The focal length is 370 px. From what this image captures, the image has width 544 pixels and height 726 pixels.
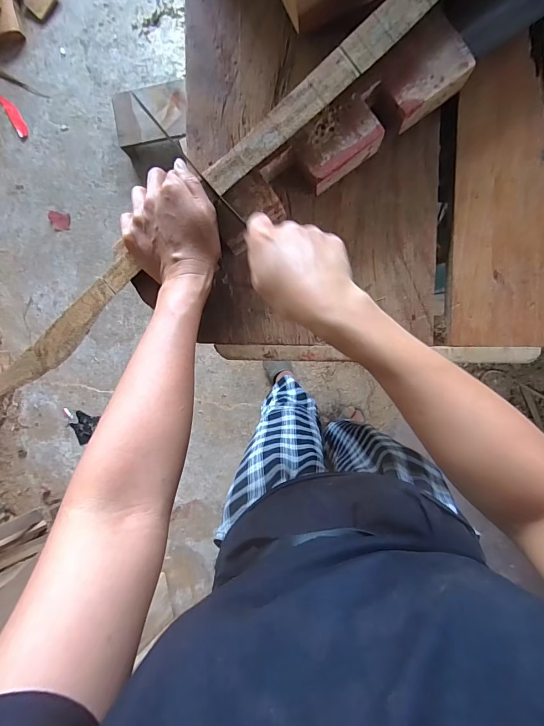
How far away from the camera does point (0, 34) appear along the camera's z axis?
4.099ft

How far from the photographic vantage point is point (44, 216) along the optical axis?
1.31 m

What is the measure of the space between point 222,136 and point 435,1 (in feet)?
0.77

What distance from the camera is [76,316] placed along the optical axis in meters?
0.39

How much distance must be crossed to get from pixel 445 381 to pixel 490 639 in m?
0.16

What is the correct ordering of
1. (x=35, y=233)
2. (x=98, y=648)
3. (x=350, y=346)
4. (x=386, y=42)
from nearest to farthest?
(x=98, y=648)
(x=350, y=346)
(x=386, y=42)
(x=35, y=233)

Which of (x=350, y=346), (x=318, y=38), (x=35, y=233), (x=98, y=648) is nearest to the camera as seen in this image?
(x=98, y=648)

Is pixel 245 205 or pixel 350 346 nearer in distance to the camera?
pixel 350 346

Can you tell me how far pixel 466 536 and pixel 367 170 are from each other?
41.4 centimetres

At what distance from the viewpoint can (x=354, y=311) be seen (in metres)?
0.28

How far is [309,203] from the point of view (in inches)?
16.31

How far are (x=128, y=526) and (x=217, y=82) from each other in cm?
46.0

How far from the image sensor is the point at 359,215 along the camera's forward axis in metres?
0.41

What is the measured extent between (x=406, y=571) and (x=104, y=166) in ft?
4.93

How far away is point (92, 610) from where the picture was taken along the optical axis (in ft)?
0.58

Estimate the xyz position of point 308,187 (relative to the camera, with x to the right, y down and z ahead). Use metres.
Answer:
(0.041, -0.197, 0.412)

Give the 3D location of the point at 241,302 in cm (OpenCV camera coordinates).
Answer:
(-3.5, -7.0, 43.1)

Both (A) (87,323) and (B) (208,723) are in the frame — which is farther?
(A) (87,323)

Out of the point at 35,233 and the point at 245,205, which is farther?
the point at 35,233

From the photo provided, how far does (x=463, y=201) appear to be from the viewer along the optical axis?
1.322 feet

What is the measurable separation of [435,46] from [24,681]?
54.2cm

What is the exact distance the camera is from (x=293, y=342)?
16.85 inches

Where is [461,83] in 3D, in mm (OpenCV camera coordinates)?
(189, -279, 366)
